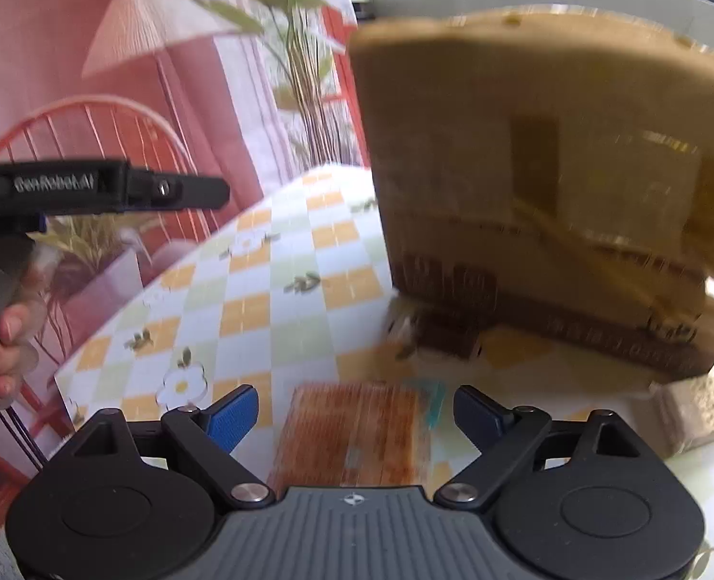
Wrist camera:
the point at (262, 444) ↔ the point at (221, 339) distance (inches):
5
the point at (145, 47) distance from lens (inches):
14
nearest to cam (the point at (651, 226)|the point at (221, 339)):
point at (651, 226)
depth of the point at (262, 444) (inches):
9
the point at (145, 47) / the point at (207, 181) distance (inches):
17
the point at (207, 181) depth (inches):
6
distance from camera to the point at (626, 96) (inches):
5
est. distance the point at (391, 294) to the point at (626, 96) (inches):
10
